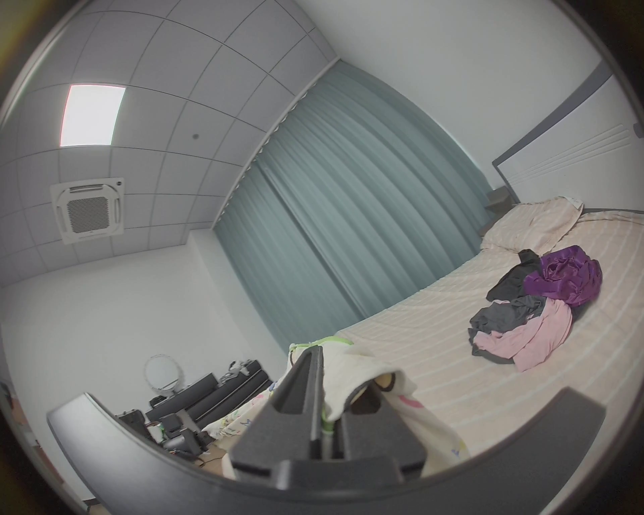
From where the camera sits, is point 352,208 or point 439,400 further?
point 352,208

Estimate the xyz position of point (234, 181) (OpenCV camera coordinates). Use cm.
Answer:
(-135.7, -120.3, 241.0)

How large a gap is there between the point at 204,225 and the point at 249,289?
4.851ft

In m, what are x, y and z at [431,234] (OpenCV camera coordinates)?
(1.000, -0.210, 1.397)

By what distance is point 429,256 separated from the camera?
56.46 inches

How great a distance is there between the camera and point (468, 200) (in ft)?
3.915

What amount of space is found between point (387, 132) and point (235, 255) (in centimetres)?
276.0

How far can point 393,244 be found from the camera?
1.576m

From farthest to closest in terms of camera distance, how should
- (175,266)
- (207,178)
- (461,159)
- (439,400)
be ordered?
1. (175,266)
2. (207,178)
3. (461,159)
4. (439,400)

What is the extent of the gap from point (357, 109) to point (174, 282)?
3.514 meters

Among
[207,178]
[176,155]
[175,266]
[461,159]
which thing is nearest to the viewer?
[461,159]

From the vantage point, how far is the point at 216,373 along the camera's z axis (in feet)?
6.497

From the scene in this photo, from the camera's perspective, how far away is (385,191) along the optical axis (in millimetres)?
1525

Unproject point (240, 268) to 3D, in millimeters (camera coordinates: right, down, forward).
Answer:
(-1338, 178, 2734)

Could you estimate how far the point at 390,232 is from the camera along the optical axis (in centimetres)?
157.4

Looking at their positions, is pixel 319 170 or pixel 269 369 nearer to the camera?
pixel 319 170

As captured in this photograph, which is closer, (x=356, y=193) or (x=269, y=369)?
(x=356, y=193)

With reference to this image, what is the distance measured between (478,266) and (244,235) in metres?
2.796

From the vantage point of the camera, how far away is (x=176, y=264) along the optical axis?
2473 millimetres

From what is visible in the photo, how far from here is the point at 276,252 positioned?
2.274 m

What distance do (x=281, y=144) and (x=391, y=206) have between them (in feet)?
5.275

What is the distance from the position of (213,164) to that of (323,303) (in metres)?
2.310

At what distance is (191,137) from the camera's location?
1383 millimetres
